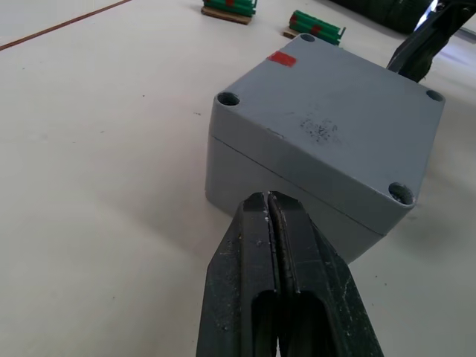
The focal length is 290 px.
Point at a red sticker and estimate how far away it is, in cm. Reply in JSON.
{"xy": [280, 57], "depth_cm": 12.4}
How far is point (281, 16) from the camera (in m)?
0.284
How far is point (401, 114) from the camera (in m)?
0.113
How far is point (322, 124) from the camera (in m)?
0.100
